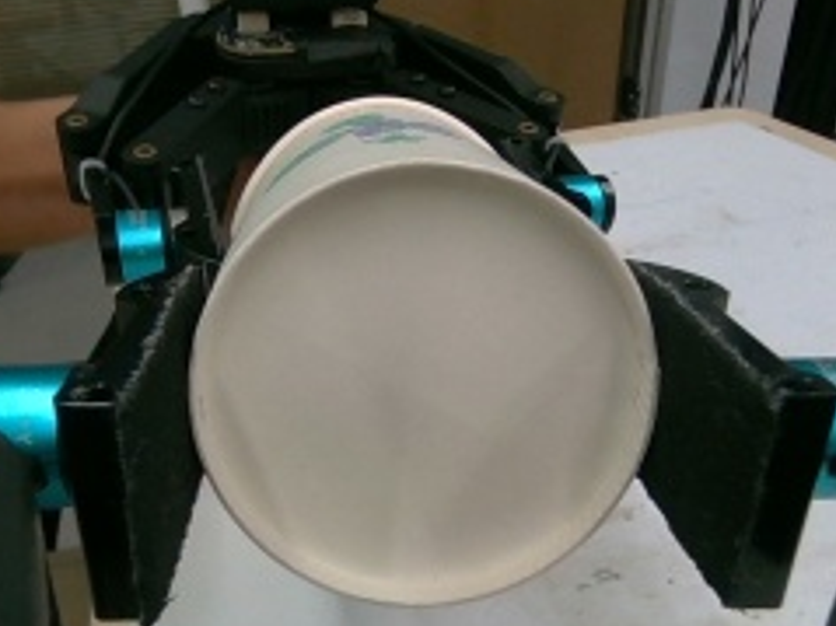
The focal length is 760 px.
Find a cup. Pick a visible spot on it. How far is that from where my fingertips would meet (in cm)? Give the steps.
Where the fingertips would meet: pixel (413, 407), depth ≈ 11.2 cm
Cup: pixel (418, 379), depth ≈ 8.5 cm
Forward = object depth - fingertip depth = 8.5 - 11.2 = -2.7 cm
Right of the fingertips ≈ -0.2 cm
Down from the fingertips ≈ -0.5 cm
Total distance = √(forward² + right² + down²) = √((-2.7)² + (-0.2)² + (-0.5)²) = 2.8 cm
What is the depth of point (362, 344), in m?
0.084
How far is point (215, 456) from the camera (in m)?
0.089
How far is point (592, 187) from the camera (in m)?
0.179
